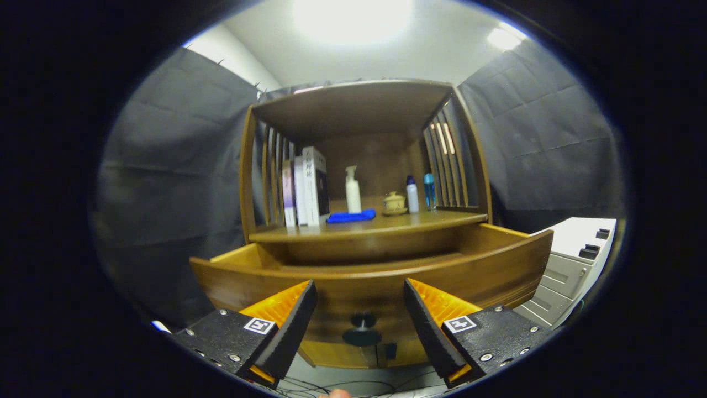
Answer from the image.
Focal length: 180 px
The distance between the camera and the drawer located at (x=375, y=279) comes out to 14.7cm.
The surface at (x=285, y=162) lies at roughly 53.9cm from the camera.
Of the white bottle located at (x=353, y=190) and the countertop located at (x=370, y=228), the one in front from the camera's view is the countertop.
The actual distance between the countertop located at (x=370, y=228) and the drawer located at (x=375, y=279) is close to 21.4cm.
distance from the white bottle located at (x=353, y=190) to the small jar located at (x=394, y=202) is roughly 13.8cm
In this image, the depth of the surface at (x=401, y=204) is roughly 55.4cm.
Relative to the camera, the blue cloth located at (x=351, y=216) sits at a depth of 53.1cm.
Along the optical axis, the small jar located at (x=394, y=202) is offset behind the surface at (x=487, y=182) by 25.1cm.
